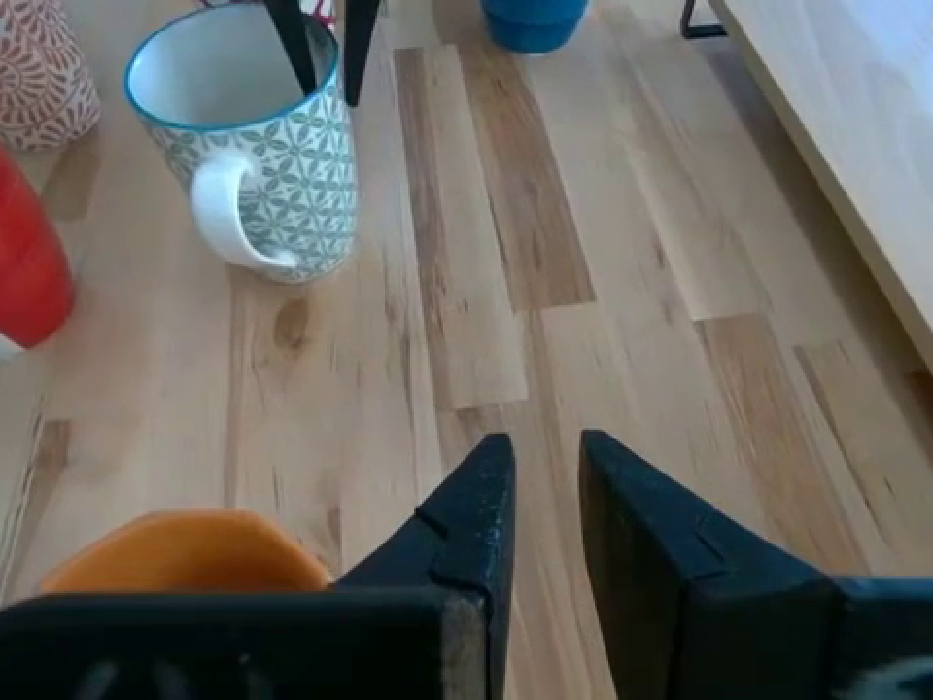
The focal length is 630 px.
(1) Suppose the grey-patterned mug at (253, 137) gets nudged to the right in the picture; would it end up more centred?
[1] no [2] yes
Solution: 2
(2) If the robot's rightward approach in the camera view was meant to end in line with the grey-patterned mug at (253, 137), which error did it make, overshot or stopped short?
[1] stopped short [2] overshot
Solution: 2
